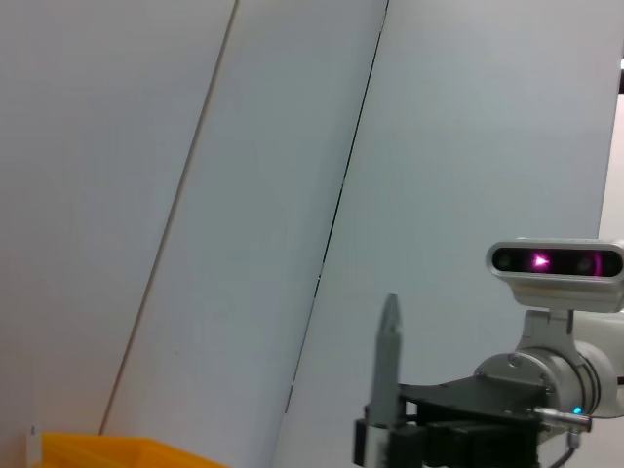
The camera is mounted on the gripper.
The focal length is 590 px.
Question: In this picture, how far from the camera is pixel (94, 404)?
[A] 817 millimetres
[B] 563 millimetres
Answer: B

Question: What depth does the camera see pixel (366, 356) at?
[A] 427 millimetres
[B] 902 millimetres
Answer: B

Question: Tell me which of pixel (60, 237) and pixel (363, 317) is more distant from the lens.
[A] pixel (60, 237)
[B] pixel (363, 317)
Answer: B

